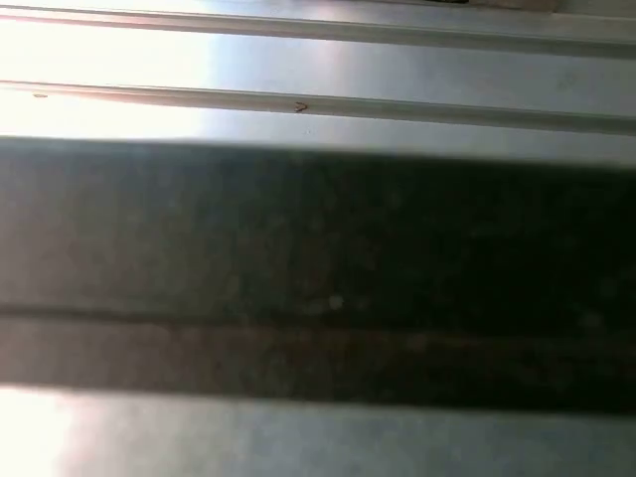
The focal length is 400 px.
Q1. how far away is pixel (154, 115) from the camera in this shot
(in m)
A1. about 0.198 m

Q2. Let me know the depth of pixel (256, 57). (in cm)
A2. about 20.0 cm

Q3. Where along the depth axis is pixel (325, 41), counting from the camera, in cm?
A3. about 20.0 cm

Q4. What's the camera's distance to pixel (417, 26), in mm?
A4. about 200 mm

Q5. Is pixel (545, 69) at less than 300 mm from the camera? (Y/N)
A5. Y

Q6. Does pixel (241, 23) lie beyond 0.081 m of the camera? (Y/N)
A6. Y

